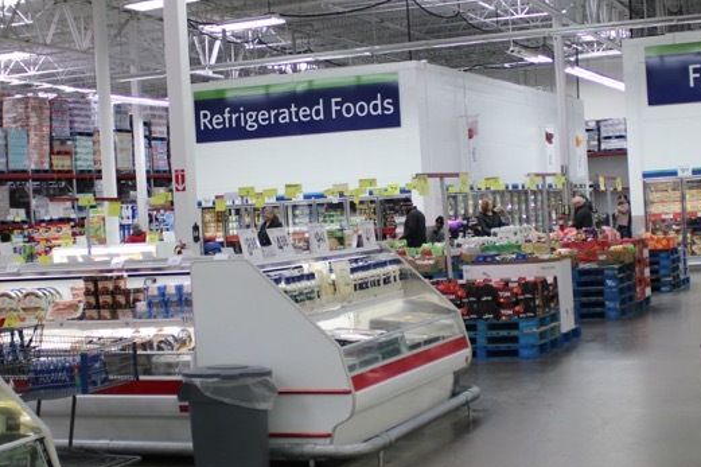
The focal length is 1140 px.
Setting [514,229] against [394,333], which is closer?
[394,333]

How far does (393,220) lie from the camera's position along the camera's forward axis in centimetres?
2227

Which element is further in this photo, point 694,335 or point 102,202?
point 102,202

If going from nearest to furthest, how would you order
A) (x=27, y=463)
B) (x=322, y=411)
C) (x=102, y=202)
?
1. (x=27, y=463)
2. (x=322, y=411)
3. (x=102, y=202)

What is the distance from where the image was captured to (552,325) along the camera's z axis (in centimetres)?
1269

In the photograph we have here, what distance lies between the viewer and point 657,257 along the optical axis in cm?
1902

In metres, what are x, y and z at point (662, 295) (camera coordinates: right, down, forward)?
(5.14, 1.02, 18.68)

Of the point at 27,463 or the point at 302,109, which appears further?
the point at 302,109

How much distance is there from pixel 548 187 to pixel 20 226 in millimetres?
8487

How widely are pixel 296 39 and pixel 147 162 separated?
7.61m

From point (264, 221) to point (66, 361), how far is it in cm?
1145

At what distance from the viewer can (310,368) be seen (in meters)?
7.34

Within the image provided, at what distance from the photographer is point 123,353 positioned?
7.95m

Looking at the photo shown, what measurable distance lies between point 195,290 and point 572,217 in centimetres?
1567

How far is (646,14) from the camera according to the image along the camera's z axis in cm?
2715

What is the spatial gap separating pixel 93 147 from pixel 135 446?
1238 centimetres

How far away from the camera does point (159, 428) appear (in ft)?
26.1

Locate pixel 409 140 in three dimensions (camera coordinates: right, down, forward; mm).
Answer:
(1103, -1722, 21146)

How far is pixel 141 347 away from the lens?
814cm

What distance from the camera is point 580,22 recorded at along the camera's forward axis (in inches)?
1169

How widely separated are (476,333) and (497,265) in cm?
119

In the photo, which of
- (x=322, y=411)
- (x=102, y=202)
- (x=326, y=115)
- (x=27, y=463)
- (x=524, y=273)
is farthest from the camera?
(x=326, y=115)

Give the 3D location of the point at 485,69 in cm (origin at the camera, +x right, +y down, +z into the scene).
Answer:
(446, -543, 3764)
